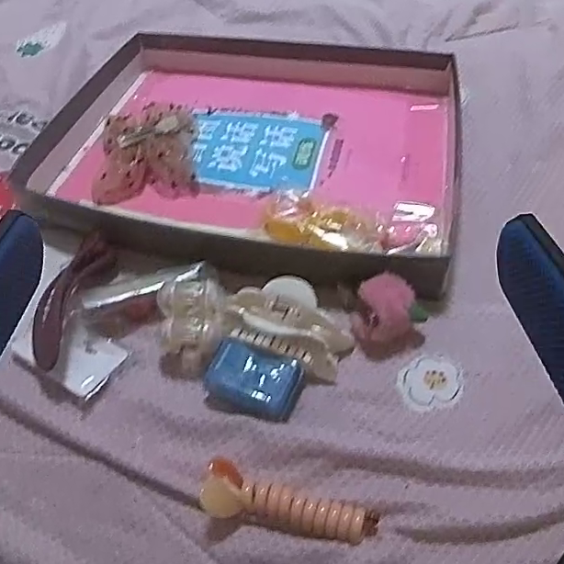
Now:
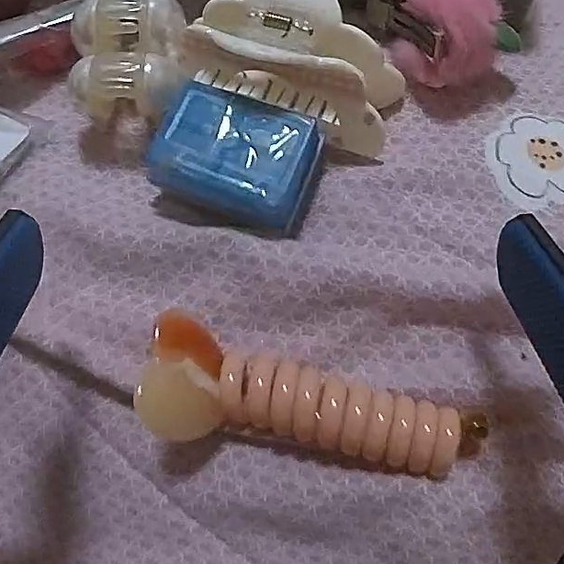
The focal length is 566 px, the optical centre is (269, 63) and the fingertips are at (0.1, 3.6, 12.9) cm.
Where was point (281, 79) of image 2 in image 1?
[280, 339]
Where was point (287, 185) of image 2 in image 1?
[281, 394]
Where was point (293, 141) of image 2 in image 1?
[286, 372]
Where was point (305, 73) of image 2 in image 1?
[294, 338]
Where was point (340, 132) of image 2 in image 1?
[313, 367]
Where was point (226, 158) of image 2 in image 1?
[249, 380]
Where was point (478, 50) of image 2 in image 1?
[397, 323]
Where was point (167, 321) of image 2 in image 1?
[215, 461]
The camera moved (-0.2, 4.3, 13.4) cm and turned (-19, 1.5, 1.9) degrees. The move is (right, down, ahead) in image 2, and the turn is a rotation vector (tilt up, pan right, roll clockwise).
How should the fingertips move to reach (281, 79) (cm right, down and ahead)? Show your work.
Match in image 1: (280, 339)
Lens distortion: too large to triangulate
Depth ≈ 15.9 cm
Right of the camera = (x - centre x) · depth / focal length = (281 - 269) · 15.9 / 566 = 0.3 cm
Down from the camera = (y - centre y) · depth / focal length = (79 - 63) · 15.9 / 566 = 0.4 cm
From the fingertips = (right, down, depth) - fingertips = (0.3, 0.4, 15.9) - (0.1, 3.6, 12.9) = (0.2, -3.2, 3.0) cm
Between the fingers? no
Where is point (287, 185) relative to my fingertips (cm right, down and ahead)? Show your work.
Match in image 1: (281, 394)
Lens distortion: too large to triangulate
Depth ≈ 14.3 cm
Right of the camera = (x - centre x) · depth / focal length = (287 - 269) · 14.3 / 566 = 0.5 cm
Down from the camera = (y - centre y) · depth / focal length = (185 - 63) · 14.3 / 566 = 3.1 cm
From the fingertips = (right, down, depth) - fingertips = (0.5, 3.1, 14.3) - (0.1, 3.6, 12.9) = (0.4, -0.5, 1.4) cm
Between the fingers? maybe
